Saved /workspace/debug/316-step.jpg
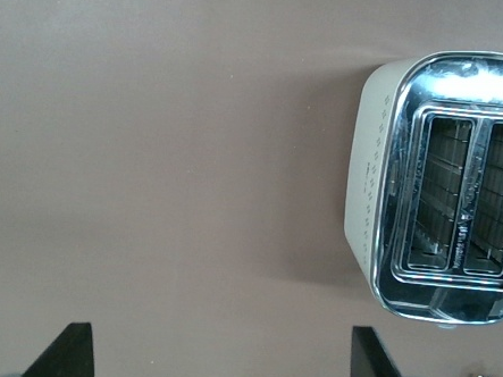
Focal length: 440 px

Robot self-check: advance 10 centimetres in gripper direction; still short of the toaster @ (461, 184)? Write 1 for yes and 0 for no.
1

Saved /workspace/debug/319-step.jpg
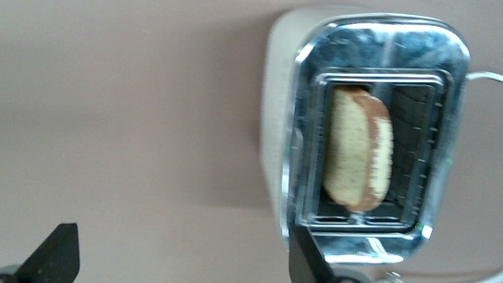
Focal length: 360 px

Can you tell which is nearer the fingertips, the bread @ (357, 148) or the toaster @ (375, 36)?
the bread

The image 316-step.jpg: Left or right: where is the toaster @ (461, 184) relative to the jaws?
right

